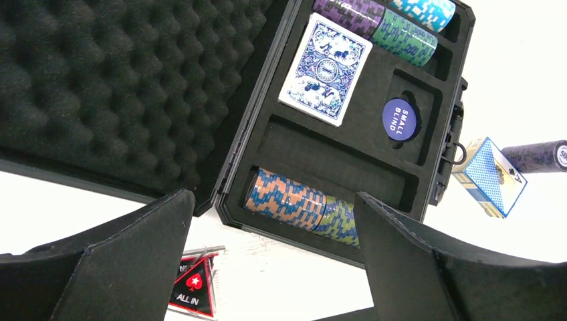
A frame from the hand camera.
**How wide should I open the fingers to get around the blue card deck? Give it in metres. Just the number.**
0.065

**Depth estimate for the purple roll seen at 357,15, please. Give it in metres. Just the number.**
0.287

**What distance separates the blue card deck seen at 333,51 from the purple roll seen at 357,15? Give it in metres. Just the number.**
0.049

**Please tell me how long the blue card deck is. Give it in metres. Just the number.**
0.091

